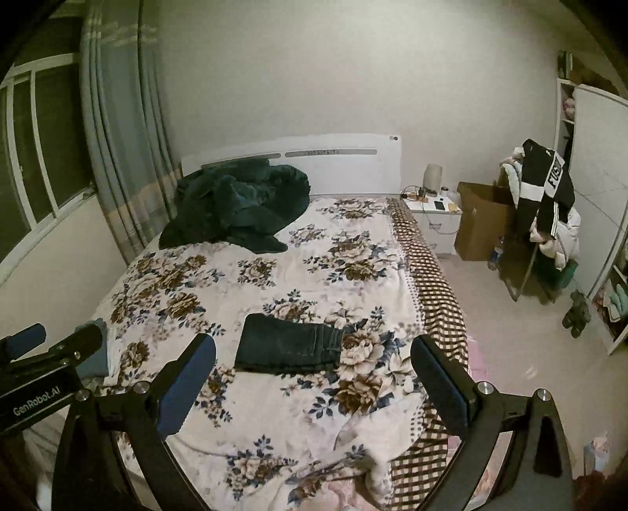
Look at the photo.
How far from the camera would you say the surface at (327,106) is? Use metres. Answer in JSON.
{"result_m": 1.4}
closest to cam between the surface at (504,322) and the surface at (457,169)? Answer in JSON.
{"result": "surface at (504,322)"}
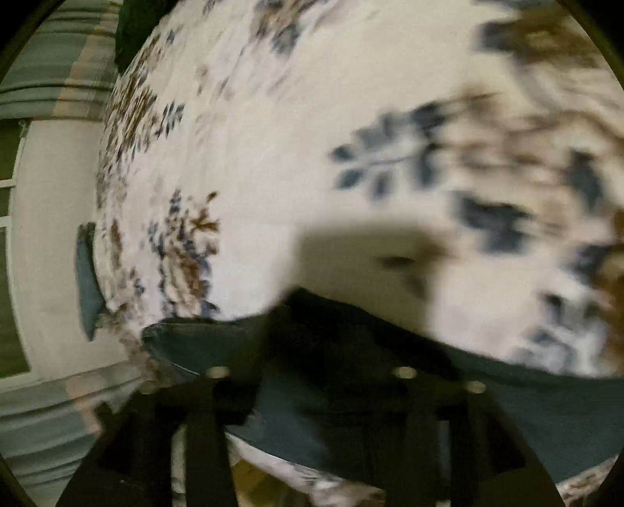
How far from the camera would you say the surface at (126,137) is? Use metres. Answer in JSON.
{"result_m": 0.5}
closest to cam between the surface at (436,156) and the surface at (229,212)? Answer in JSON.
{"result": "surface at (436,156)"}
